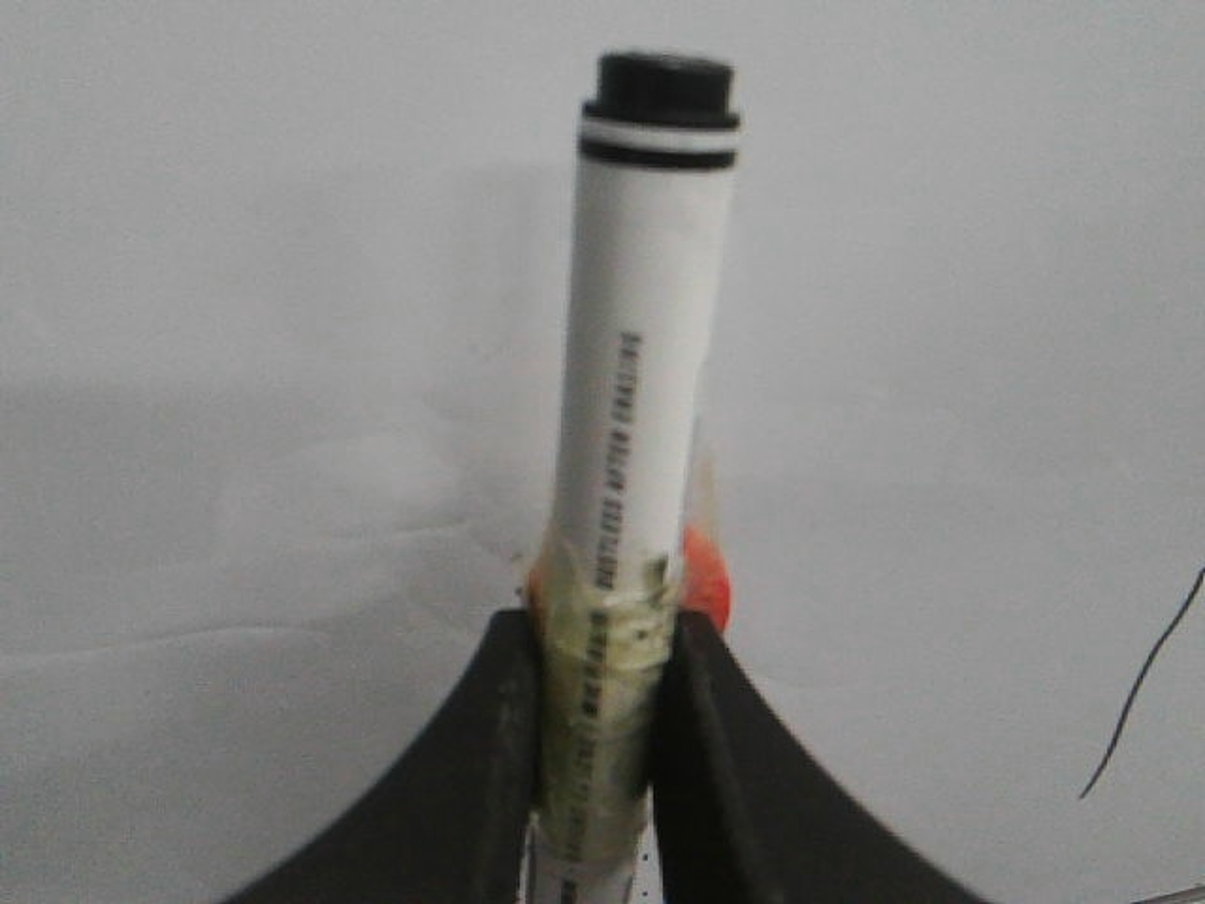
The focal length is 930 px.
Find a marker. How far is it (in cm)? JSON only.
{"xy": [659, 127], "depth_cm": 7.7}
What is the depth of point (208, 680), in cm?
17.6
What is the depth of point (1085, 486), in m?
0.211
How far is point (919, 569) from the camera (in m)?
0.207
